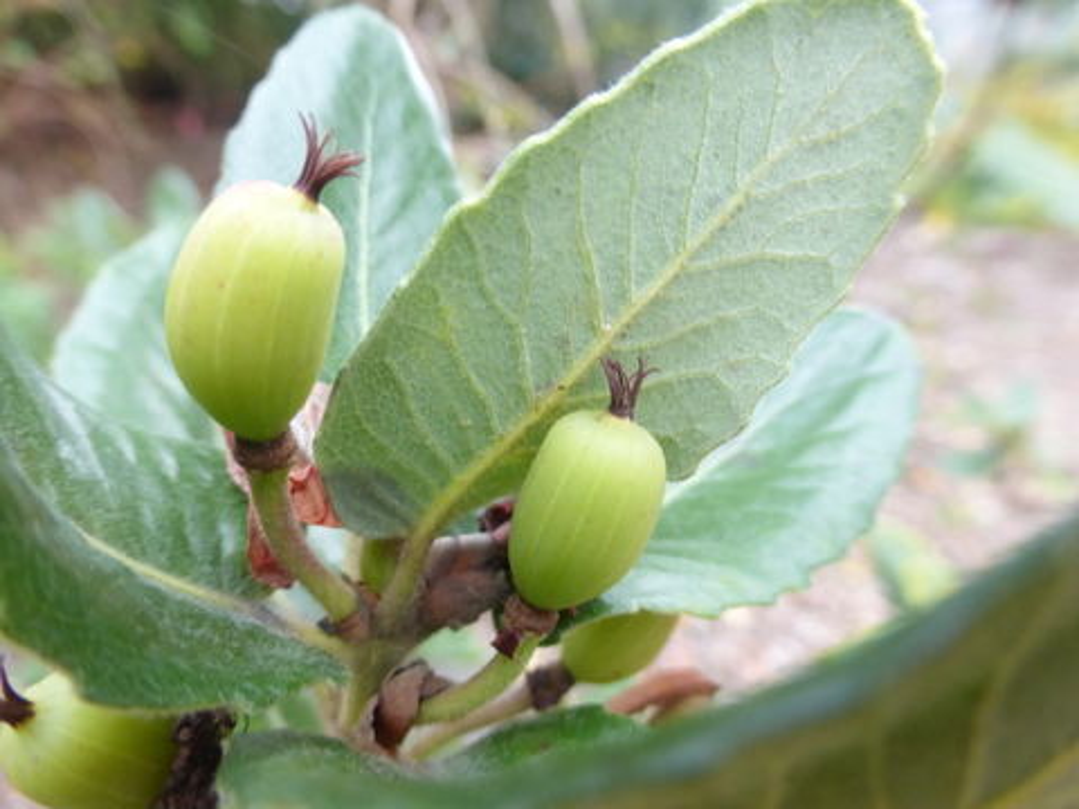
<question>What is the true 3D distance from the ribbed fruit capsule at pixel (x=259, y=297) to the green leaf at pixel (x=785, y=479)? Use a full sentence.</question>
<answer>distance from the ribbed fruit capsule at pixel (x=259, y=297) to the green leaf at pixel (x=785, y=479) is roughly 5.3 centimetres</answer>
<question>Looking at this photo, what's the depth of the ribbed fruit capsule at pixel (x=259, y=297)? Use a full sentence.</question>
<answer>The camera sees the ribbed fruit capsule at pixel (x=259, y=297) at a depth of 10.3 centimetres.</answer>
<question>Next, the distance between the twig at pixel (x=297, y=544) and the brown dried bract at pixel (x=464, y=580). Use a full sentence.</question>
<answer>The twig at pixel (x=297, y=544) and the brown dried bract at pixel (x=464, y=580) are 1.3 centimetres apart.</answer>
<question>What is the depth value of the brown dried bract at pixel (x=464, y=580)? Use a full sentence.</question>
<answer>Looking through the camera, the brown dried bract at pixel (x=464, y=580) is about 12.2 centimetres away.</answer>
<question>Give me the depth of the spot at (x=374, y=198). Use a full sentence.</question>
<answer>The distance from the camera to the spot at (x=374, y=198) comes out to 14.0 centimetres.</answer>
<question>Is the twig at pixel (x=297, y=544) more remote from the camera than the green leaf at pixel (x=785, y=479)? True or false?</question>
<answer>False</answer>
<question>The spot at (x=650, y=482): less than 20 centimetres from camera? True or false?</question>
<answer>True</answer>
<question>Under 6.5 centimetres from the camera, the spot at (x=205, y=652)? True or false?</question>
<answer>False</answer>
